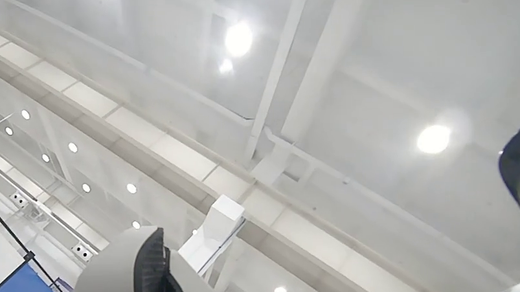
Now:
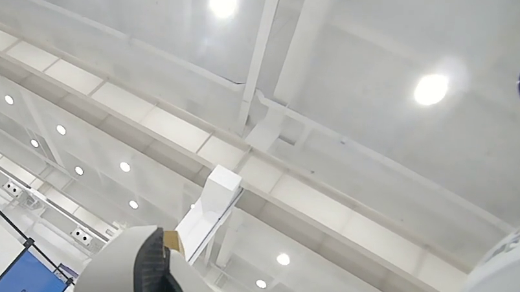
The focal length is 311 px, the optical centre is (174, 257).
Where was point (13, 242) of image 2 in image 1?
[14, 254]
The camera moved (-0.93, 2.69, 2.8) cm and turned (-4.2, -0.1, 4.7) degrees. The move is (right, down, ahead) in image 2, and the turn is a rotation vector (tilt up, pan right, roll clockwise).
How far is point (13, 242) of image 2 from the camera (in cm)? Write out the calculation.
Match in image 1: (14, 254)
Lens distortion: small
Without the rotation = (14, 254) rotated by (4.2, 0.1, -4.7) degrees = (14, 244)
Shift in y = 244 - 242 = 2 px, too small to triangulate
Estimated depth ~ 331.9 cm
